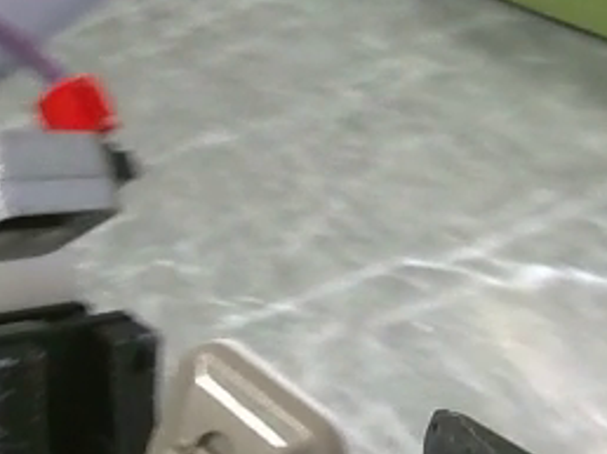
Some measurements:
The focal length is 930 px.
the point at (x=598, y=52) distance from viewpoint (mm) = 514
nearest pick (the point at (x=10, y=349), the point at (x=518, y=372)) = point at (x=10, y=349)
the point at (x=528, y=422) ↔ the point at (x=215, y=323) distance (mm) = 177
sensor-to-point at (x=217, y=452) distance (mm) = 212
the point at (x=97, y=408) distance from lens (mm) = 271
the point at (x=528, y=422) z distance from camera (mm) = 424
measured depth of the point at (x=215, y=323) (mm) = 512
